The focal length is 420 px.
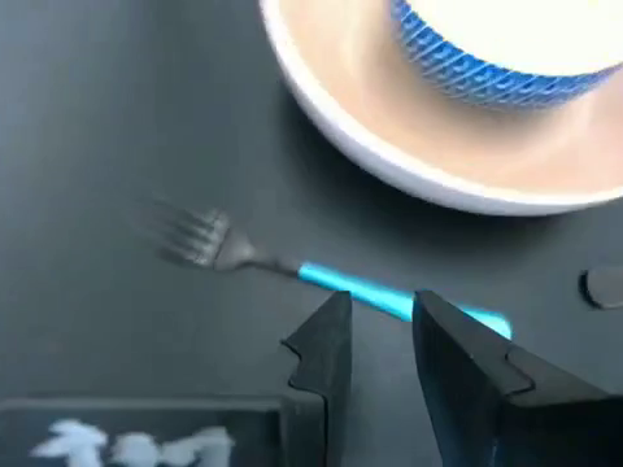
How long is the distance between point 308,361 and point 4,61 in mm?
250

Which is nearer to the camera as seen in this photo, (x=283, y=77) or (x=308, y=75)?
(x=308, y=75)

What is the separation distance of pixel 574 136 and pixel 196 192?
0.19 metres

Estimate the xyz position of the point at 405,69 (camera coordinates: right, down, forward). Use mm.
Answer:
(50, -87, 219)

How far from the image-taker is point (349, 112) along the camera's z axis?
20.6 cm

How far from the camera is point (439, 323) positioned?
0.08 m

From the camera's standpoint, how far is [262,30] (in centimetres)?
23.8

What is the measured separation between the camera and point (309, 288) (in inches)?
7.48

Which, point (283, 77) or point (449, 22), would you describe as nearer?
point (449, 22)

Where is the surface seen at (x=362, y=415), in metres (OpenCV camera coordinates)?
(0.021, 0.075, 0.172)

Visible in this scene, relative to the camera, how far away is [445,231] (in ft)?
0.66

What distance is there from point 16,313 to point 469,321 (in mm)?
188

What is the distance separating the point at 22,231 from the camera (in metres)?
0.20

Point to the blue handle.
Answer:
[358,291]

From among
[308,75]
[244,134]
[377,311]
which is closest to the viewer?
[308,75]

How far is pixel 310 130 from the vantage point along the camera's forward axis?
217 millimetres

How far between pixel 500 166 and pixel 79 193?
0.20 meters

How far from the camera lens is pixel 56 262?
19.3 cm
